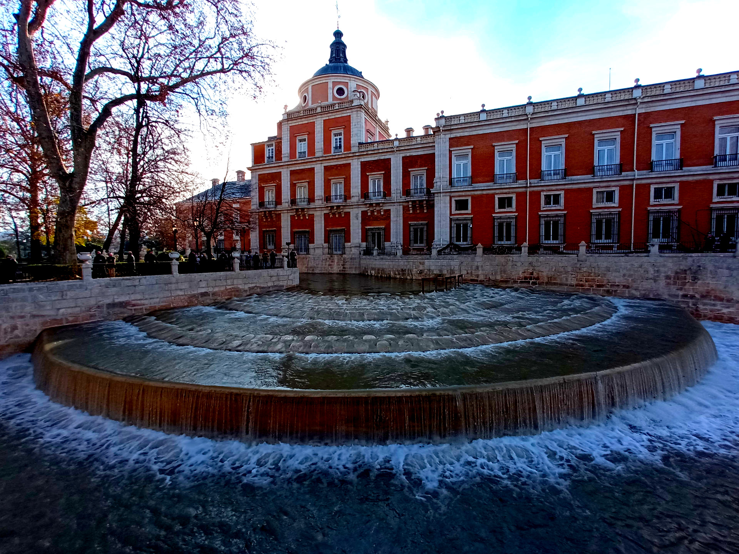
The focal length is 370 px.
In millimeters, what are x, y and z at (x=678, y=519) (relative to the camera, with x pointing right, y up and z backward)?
(3175, -2496, -3787)

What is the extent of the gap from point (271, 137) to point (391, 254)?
58.5 ft

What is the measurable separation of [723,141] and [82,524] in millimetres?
28585

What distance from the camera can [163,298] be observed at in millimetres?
13109

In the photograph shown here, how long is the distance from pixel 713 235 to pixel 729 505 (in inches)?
840

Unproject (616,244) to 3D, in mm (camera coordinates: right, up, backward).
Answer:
(14214, 1895, -21234)

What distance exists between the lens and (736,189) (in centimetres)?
1928

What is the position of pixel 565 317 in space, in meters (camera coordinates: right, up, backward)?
(5.73, -1.18, -10.80)

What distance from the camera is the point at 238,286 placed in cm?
1642

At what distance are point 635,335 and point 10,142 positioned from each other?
21.4 meters

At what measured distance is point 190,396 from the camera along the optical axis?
522 cm

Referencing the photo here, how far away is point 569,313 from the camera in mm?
11625

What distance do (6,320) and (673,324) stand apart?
1760 cm

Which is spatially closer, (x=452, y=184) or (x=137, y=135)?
(x=137, y=135)

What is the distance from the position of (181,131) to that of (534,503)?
58.0ft

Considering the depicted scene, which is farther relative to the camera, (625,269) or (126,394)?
(625,269)

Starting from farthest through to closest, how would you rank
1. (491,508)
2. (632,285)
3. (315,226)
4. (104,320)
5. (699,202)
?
(315,226)
(699,202)
(632,285)
(104,320)
(491,508)

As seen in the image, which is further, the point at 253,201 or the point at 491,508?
the point at 253,201

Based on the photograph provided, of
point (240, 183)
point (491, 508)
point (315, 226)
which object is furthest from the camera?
point (240, 183)

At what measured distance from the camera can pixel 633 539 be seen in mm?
3545

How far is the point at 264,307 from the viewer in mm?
13195

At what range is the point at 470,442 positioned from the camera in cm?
505

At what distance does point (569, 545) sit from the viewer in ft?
11.4
